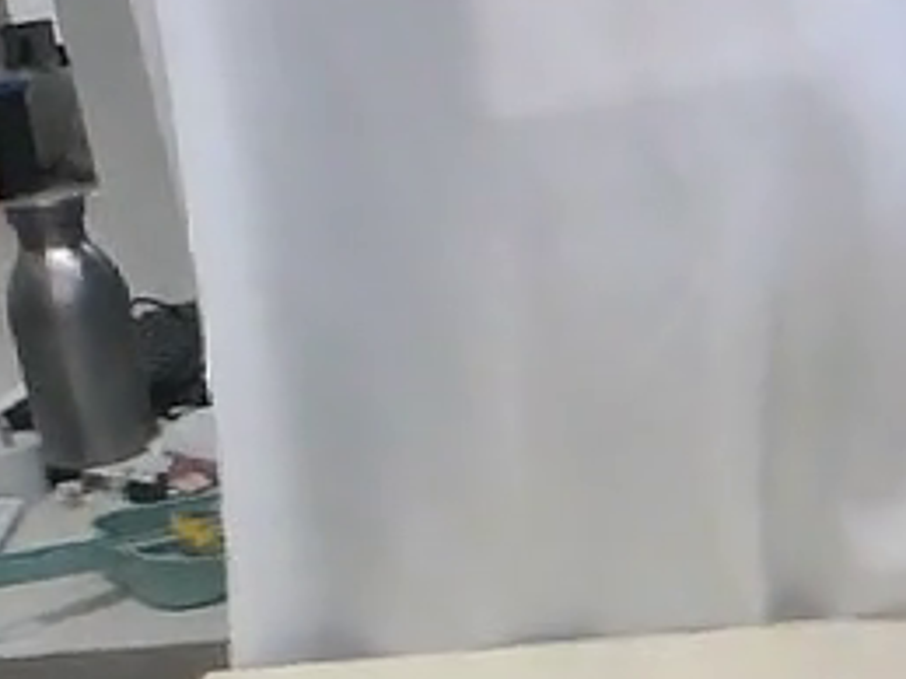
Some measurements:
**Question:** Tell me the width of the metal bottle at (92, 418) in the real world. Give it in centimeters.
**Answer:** Maybe 6.6 centimeters.

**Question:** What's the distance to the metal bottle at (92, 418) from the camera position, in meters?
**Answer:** I'd say 0.992 meters.

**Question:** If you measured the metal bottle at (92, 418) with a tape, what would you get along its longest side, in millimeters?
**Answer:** Approximately 155 millimeters.

